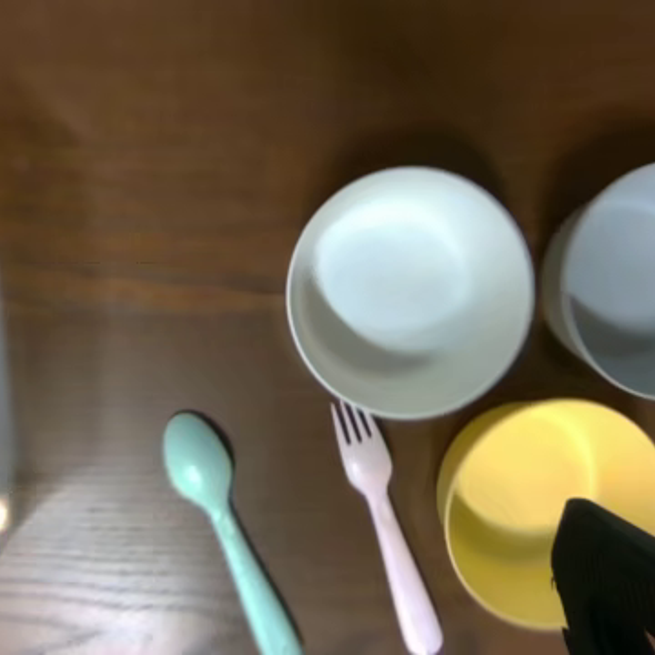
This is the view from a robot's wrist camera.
gripper has to go left to reach the yellow bowl @ <543, 453>? (Y/N) Answer: N
Would a move to the left bring the gripper in line with the white plastic fork @ <364, 452>? (Y/N) Answer: N
What is the separation between the fingertips and the white bowl @ <408, 288> in cm? Roughly is fine. Reply in plain English. Answer: Distance from the fingertips to the white bowl @ <408, 288>: 25 cm.
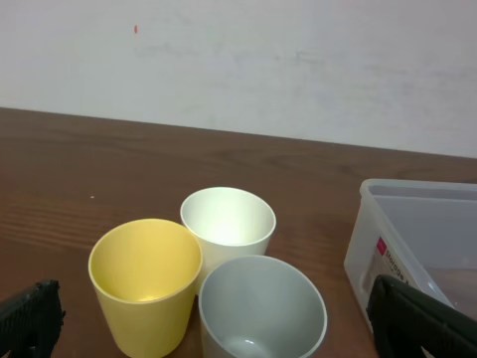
gripper has to go left to reach the grey cup @ <262, 308>? (Y/N) Answer: N
Would a move to the left bring the gripper in line with the pale white cup @ <228, 217>? (Y/N) Answer: N
What is the separation between the fingertips and the container @ <439, 232> in cm? Roughly is fine. Reply in plain English. Answer: Distance from the fingertips to the container @ <439, 232>: 31 cm.
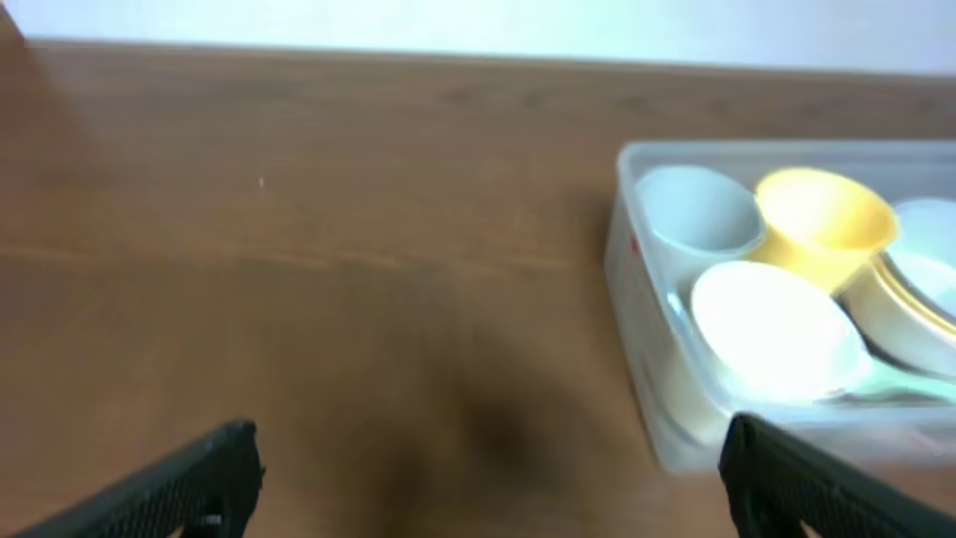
gripper has to go left to reach the container @ <894, 428>? (Y/N) Answer: N
Would a move to the left bring the gripper in line with the white cup @ <698, 206>? (Y/N) Answer: N
What is the separation between the fingertips and the yellow cup @ <831, 218> in cm? Roughly is fine. Reply in plain English. Answer: Distance from the fingertips to the yellow cup @ <831, 218>: 31 cm.
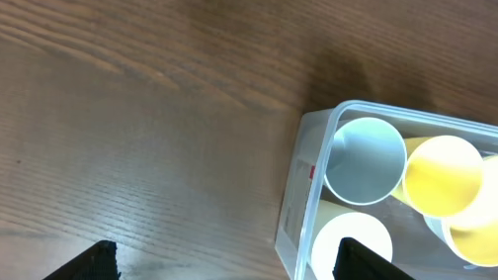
gripper has to go left to reach the white cup @ <368, 154>? (Y/N) Answer: N
